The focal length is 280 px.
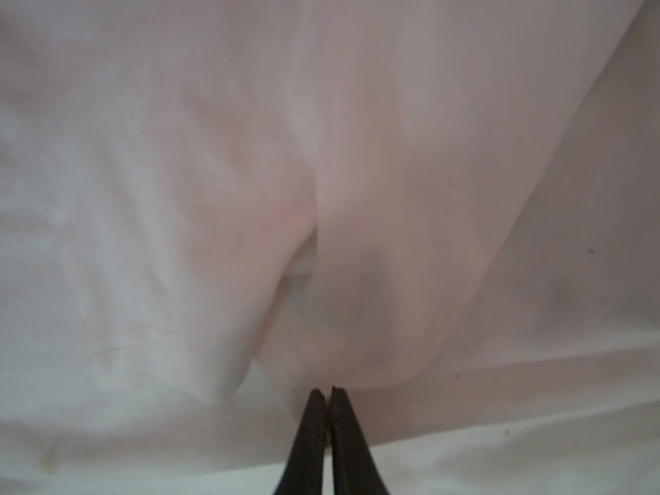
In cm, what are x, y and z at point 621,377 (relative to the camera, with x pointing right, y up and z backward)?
(10.8, -4.5, -10.5)

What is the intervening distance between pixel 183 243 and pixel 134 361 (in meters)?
0.046

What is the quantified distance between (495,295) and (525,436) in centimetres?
5.3

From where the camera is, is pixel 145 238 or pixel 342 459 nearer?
pixel 342 459

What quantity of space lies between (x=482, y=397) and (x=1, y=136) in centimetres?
20.2

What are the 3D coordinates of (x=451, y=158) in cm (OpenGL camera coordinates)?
(4.3, 2.9, -9.8)

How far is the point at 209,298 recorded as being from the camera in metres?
0.096

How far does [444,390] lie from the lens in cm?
10.8

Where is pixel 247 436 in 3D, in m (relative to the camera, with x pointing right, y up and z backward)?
(-0.033, -0.070, -0.110)

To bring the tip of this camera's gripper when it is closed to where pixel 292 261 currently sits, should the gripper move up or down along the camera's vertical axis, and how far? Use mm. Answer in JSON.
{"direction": "up", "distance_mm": 45}

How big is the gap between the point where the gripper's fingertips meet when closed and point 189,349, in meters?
0.051

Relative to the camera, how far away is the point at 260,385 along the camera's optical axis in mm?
108

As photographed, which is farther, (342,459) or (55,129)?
(55,129)

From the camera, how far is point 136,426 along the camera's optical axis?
108 millimetres

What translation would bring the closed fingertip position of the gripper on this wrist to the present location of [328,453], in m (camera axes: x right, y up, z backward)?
(0.002, -0.021, -0.008)

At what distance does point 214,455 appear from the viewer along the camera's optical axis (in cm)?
11.0

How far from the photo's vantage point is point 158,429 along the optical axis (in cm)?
10.8

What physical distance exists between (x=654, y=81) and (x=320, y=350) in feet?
0.472

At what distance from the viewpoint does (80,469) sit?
0.359ft

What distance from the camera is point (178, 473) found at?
0.110 m

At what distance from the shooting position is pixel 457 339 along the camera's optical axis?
0.346 ft

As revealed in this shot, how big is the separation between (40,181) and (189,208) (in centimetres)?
5.9

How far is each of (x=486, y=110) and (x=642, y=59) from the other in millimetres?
53

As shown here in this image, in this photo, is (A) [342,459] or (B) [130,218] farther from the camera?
(B) [130,218]

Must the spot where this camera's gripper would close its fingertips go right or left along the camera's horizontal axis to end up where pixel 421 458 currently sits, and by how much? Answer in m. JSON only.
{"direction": "right", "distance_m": 0.039}
